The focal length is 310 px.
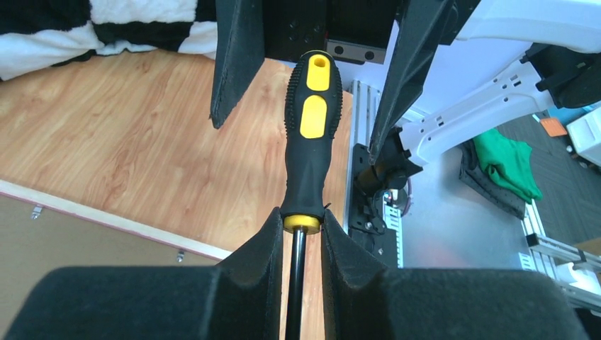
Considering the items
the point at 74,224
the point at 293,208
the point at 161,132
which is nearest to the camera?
the point at 293,208

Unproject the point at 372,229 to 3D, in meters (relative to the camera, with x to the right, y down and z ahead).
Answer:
(0.123, 0.105, 0.569)

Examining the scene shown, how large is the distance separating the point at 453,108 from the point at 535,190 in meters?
0.493

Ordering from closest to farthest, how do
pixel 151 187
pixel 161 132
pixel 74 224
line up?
pixel 74 224, pixel 151 187, pixel 161 132

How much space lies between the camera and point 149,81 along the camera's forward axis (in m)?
0.540

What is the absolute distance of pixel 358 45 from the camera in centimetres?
19.2

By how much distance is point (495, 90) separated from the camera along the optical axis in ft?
1.348

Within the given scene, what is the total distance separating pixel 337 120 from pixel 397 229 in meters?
0.499

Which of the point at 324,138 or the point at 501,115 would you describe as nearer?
the point at 324,138

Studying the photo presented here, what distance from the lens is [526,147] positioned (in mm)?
846

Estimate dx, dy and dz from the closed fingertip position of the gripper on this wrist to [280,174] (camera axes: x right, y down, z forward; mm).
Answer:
(-46, -16, 406)

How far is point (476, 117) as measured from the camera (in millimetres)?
420

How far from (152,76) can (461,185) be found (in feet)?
2.370

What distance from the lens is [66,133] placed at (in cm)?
44.2

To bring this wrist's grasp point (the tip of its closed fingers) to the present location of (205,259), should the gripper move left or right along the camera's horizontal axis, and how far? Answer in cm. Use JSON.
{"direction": "left", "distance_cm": 13.9}

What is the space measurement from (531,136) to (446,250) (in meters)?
3.081

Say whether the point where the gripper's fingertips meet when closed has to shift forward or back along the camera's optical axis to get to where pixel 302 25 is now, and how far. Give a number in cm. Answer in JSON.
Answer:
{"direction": "forward", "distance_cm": 3.6}

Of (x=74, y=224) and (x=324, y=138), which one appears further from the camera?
(x=74, y=224)

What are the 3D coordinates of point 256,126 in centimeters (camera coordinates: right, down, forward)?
(-9.4, -9.0, 58.8)

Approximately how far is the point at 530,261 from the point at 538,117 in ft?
10.942

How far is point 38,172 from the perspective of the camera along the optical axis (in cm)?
40.4

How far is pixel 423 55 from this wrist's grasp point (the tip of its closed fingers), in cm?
10.5

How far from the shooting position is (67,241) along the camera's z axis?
37.1 cm

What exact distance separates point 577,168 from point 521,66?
360.5 cm

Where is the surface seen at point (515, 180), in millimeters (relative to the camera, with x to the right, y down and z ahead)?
(507, 19, 733)

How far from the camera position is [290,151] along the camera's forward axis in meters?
0.141

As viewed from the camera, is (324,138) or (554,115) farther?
(554,115)
